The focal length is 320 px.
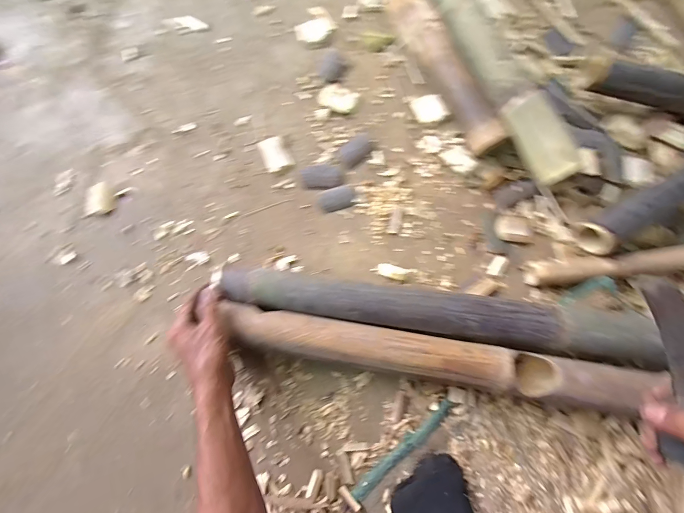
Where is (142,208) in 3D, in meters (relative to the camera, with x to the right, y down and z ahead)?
(-0.343, -0.083, 0.550)

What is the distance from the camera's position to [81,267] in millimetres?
538

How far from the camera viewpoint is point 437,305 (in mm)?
444

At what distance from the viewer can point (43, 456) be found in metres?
0.465

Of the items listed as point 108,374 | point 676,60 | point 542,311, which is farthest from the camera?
point 676,60

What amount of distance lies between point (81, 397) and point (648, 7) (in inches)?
46.90

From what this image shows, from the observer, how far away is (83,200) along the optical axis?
21.98 inches

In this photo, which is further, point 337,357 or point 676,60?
point 676,60

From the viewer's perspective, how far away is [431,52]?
0.555 meters

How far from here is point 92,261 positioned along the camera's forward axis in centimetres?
54.2

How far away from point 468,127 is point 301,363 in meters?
0.483

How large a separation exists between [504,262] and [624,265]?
0.170m

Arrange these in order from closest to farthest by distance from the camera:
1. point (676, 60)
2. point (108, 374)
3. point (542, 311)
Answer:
1. point (542, 311)
2. point (108, 374)
3. point (676, 60)

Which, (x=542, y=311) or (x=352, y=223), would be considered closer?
(x=542, y=311)

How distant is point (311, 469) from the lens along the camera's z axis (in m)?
0.476

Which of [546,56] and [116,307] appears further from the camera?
[546,56]

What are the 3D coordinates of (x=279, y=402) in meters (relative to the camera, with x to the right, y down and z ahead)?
(-0.097, 0.226, 0.495)

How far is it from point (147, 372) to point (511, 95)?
723mm

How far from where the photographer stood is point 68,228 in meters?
0.541

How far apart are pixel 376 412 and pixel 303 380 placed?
123 millimetres

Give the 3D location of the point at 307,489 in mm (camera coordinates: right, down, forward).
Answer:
(-51, 344, 471)

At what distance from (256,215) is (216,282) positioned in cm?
14.0

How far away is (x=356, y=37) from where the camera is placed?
2.014 ft
